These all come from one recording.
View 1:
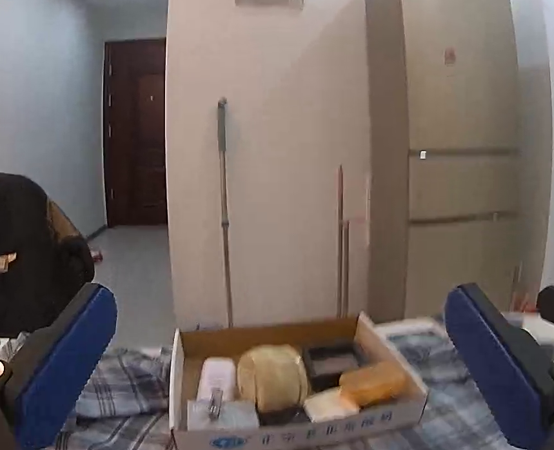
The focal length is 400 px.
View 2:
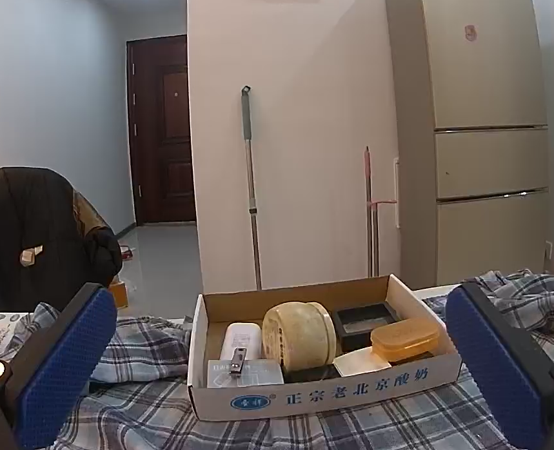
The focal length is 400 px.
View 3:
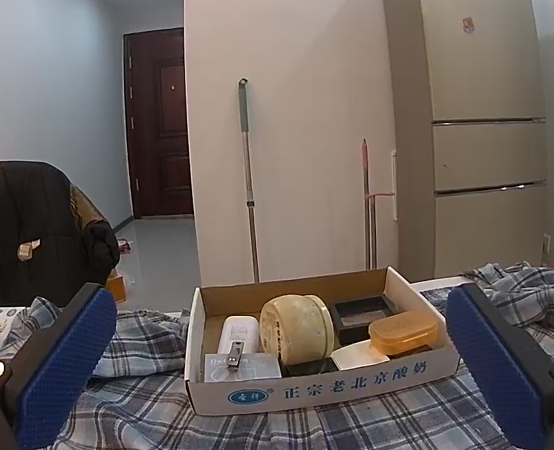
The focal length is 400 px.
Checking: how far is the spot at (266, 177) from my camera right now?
I'd say 1.77 m.
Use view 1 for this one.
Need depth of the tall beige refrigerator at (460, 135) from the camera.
Depth: 1.32 m.
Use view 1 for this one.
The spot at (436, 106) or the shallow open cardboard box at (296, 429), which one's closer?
That would be the shallow open cardboard box at (296, 429).
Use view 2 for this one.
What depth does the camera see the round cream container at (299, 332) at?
It's about 0.34 m away.
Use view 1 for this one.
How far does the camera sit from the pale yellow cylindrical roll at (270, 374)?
Roughly 0.35 m from the viewpoint.
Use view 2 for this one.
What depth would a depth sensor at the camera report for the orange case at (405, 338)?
Looks like 0.33 m.
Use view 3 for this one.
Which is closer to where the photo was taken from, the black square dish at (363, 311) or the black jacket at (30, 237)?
That's the black square dish.
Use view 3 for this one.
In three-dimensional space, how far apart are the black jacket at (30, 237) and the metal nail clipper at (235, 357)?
Around 1.29 m.
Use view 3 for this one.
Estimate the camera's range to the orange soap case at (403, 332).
It's roughly 0.33 m from the lens.
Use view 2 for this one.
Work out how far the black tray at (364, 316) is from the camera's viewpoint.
Roughly 0.44 m from the viewpoint.
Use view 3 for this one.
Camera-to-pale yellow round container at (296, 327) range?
About 0.34 m from the camera.
